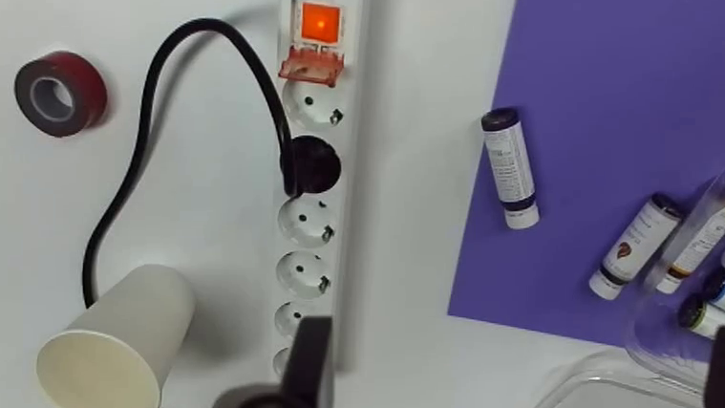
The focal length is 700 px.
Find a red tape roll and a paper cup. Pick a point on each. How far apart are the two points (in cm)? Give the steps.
Red tape roll: at (59, 95), depth ≈ 46.9 cm
Paper cup: at (112, 350), depth ≈ 45.9 cm
Offset across the image ≈ 17.4 cm
Depth offset = 46.9 − 45.9 = 1.0 cm
Total distance = √(offset across the image² + depth offset²) = √(17.4² + 1.0²) = 17.4 cm
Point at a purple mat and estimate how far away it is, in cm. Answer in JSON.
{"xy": [639, 73], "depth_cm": 43.1}
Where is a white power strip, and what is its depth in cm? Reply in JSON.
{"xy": [323, 233], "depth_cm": 48.8}
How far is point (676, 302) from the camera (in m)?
0.51
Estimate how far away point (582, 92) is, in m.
0.44
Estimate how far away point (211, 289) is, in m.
0.56
